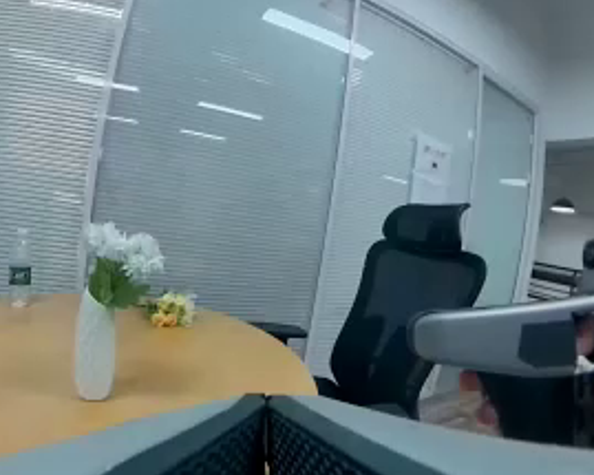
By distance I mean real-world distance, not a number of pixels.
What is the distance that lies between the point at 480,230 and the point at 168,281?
2.144 metres

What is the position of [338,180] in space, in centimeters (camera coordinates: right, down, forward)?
(21.5, -29.2, 167.8)

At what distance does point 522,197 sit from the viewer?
2.599 metres

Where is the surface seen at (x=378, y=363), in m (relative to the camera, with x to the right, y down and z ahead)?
(0.261, 0.397, 1.011)

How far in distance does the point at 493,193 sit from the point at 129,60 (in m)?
2.521

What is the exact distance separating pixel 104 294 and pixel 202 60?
1198 mm

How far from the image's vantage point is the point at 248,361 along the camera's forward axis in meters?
0.799

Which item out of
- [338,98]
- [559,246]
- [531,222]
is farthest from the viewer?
[559,246]

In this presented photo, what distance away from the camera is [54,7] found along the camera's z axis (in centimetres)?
98.8

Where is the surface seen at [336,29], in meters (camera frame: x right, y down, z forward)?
(0.226, -1.103, 1.604)

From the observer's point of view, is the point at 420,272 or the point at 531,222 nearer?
the point at 420,272

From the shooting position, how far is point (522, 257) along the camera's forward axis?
104.66 inches

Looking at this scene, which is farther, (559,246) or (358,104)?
(559,246)

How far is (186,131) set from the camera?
1315 millimetres

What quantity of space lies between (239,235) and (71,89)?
3.077 ft

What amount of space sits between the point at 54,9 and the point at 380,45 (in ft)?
5.444

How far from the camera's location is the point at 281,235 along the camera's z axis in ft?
5.146

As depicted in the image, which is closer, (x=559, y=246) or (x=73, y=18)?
(x=73, y=18)

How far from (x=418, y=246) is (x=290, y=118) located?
0.862 meters

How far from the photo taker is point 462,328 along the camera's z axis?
5.58 inches

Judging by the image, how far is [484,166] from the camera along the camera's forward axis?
2.287 metres

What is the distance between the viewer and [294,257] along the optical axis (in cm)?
161.2

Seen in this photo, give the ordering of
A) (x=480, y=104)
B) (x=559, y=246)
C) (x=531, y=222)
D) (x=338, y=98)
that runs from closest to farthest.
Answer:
1. (x=338, y=98)
2. (x=480, y=104)
3. (x=531, y=222)
4. (x=559, y=246)
